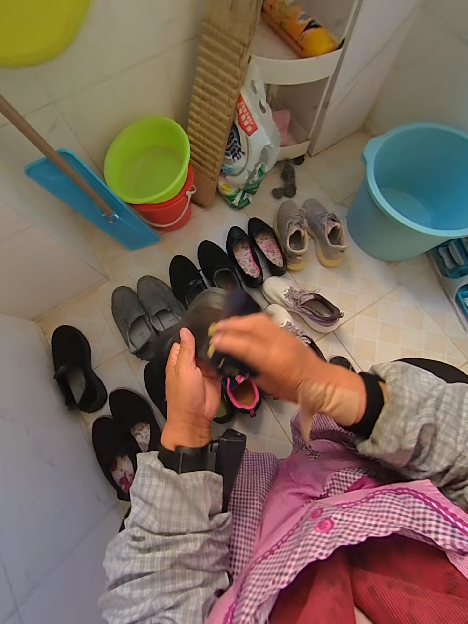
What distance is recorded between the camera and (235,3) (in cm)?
53.5

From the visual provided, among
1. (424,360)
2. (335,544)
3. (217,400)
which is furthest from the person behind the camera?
(424,360)

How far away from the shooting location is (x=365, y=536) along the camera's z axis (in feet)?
0.617

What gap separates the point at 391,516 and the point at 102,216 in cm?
80.8

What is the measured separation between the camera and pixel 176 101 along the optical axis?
0.756 m

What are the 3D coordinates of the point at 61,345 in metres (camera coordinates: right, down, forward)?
(-0.507, 0.099, 0.733)

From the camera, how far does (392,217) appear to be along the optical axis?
2.262ft

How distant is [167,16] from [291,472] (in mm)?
1012

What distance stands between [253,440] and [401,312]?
2.031 ft

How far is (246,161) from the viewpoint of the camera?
0.722m

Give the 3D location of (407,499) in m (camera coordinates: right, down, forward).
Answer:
(0.167, 0.182, 0.241)

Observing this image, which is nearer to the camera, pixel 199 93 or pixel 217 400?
pixel 217 400

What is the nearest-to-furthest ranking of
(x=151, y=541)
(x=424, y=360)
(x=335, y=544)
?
(x=335, y=544), (x=151, y=541), (x=424, y=360)

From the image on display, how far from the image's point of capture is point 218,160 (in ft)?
2.508

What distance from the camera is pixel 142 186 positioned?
745 mm

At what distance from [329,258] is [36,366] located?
91.1cm

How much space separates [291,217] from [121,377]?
733mm

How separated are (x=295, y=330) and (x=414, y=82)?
946 millimetres

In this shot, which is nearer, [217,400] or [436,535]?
[436,535]

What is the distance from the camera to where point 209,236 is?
87.3 centimetres

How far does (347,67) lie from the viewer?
0.699m

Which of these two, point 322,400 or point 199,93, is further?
point 199,93

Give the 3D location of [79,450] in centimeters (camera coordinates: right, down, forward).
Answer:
(-40.3, 36.1, 65.2)
